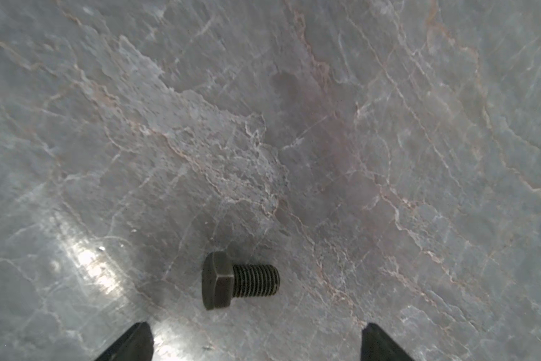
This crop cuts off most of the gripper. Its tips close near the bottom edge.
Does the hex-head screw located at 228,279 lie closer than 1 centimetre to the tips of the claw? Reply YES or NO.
NO

